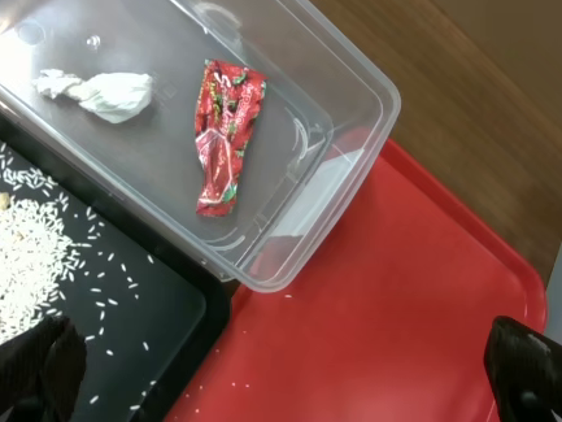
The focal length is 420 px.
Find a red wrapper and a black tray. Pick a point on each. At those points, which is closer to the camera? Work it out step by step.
Red wrapper: pixel (234, 86), depth ≈ 36.3 cm
Black tray: pixel (175, 318), depth ≈ 31.8 cm
Compare the depths: 31.8 < 36.3
Closer to the camera: black tray
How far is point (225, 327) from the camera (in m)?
0.33
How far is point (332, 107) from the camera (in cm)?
38.1
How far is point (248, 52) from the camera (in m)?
0.38
